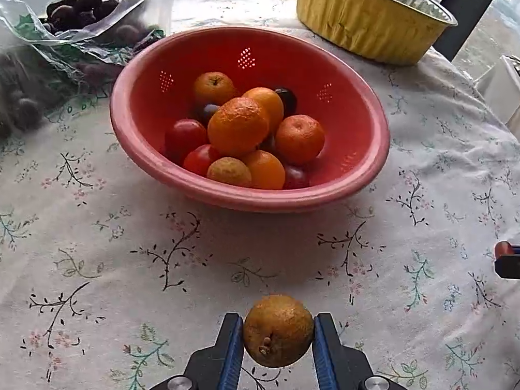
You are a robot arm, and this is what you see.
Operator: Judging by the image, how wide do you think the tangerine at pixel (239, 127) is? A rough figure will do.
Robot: 4 cm.
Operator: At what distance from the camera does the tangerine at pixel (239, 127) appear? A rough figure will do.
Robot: 18 cm.
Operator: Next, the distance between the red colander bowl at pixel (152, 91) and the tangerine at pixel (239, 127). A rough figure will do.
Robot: 9 cm.
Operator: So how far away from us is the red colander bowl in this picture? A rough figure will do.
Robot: 21 cm.
